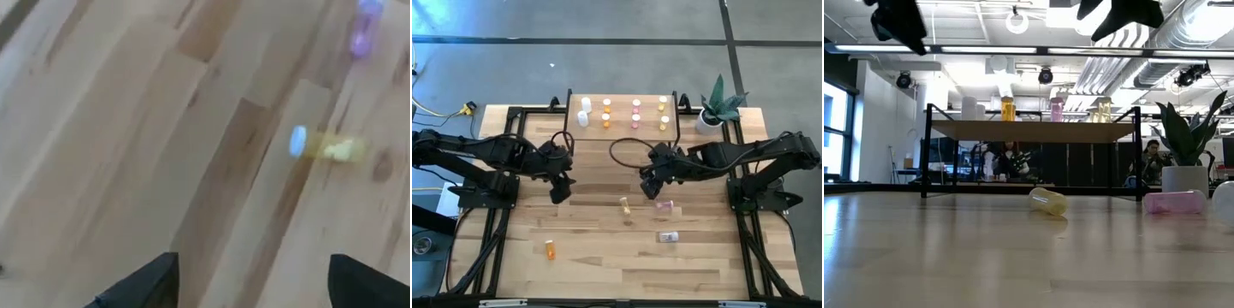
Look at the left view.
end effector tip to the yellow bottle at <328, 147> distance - 28.2 centimeters.
